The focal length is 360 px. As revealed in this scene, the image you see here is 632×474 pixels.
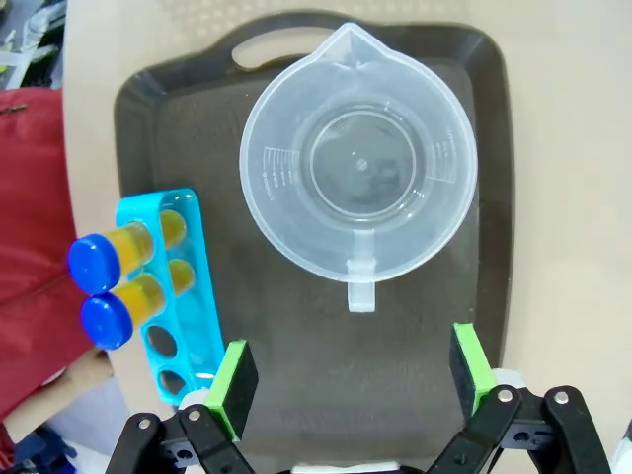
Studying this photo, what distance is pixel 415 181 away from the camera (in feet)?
0.795

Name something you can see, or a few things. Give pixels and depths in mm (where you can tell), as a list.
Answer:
- blue rack [173, 287]: 230 mm
- clear handled beaker [357, 188]

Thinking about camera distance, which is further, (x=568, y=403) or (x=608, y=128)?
(x=608, y=128)

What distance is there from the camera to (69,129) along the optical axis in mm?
277

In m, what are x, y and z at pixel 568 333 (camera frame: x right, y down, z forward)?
(0.220, 0.080, 0.257)

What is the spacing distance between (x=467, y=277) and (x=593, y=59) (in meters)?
0.213

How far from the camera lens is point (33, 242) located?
1.023ft

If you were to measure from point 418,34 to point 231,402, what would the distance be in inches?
9.12

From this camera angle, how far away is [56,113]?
0.318 meters

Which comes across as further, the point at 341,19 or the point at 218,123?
the point at 218,123

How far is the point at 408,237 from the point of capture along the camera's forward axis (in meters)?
0.165

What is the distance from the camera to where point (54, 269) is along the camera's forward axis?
34.2 cm

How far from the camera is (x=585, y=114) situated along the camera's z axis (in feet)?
0.700

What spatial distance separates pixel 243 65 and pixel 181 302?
0.180 meters

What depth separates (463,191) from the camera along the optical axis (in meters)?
0.135

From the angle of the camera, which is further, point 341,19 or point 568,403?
point 341,19

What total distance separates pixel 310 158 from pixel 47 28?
5.080ft

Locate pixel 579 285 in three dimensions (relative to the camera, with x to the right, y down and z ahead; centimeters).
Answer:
(21.9, 3.6, 24.6)
